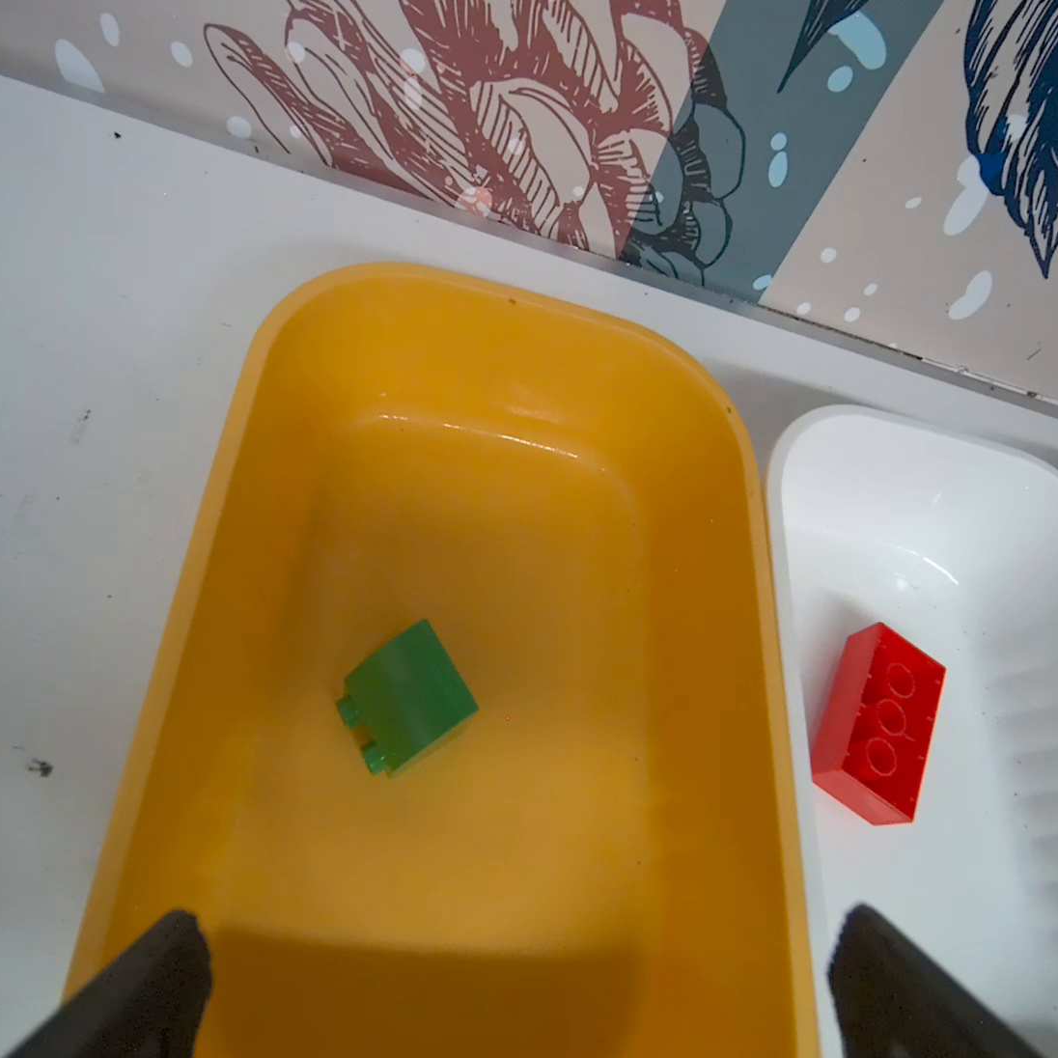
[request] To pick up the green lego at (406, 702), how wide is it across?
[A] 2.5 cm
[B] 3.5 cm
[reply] [B]
